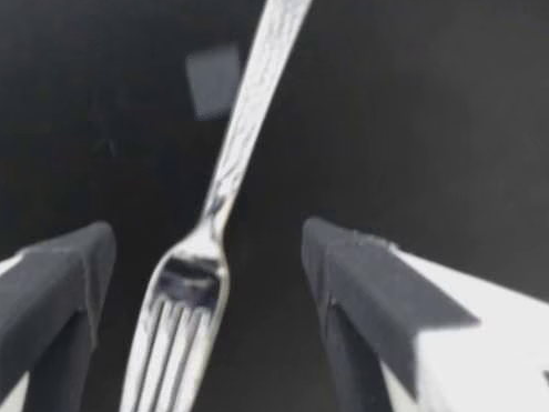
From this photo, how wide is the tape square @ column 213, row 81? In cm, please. Looks like 1.8 centimeters.
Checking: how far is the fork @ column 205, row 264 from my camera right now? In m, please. 0.249 meters.
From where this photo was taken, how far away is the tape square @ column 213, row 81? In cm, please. That's 24.7 centimeters.
